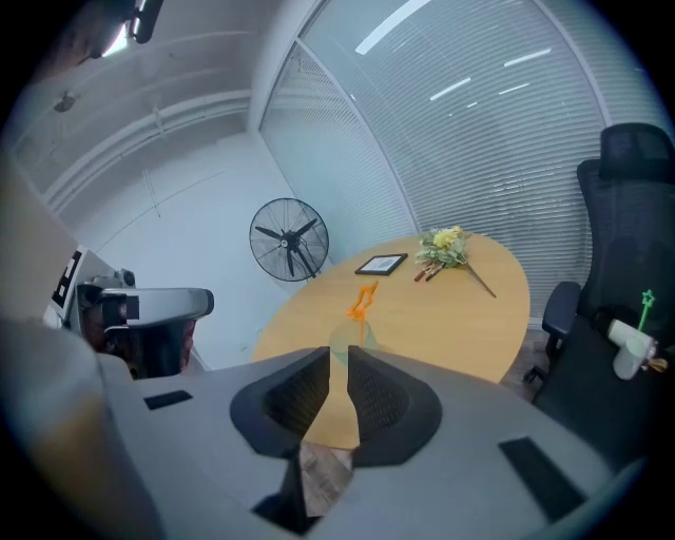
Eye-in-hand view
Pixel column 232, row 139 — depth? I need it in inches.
55.4 in
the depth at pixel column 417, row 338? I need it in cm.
28.8 cm
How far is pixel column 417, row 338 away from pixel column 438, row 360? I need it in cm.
6.7 cm
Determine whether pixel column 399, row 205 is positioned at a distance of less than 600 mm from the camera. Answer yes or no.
no
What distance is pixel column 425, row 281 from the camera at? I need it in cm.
43.3 cm
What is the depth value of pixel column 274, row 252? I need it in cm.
144.5 cm
